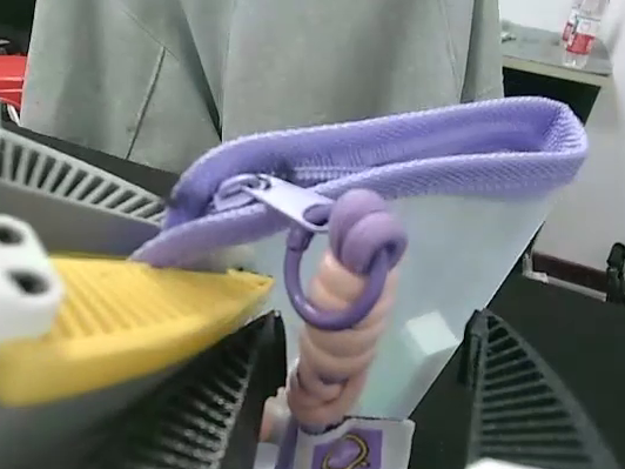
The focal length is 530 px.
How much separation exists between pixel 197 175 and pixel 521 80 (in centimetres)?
161.8

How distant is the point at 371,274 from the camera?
12.0 cm

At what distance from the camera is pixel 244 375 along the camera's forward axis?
105 millimetres

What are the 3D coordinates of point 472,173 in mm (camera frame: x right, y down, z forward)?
(40, -15, 131)

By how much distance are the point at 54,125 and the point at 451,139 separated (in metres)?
0.602

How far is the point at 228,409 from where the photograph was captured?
0.313ft

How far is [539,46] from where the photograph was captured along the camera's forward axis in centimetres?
151.5

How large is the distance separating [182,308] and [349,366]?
0.146 ft

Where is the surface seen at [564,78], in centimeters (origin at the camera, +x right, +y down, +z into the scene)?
(71.1, -44.1, 149.1)

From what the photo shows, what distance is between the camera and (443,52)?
553mm

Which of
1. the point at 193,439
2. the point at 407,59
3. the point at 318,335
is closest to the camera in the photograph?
the point at 193,439

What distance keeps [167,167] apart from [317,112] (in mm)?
199

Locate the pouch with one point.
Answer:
(450, 152)

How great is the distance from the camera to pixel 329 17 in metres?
0.549

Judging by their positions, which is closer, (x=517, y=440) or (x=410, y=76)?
(x=517, y=440)

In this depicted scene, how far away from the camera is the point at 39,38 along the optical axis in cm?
60.3

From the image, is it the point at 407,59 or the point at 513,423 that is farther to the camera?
the point at 407,59

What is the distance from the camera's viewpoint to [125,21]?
59.9 centimetres

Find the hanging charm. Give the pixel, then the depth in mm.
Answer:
[338, 293], 123 mm
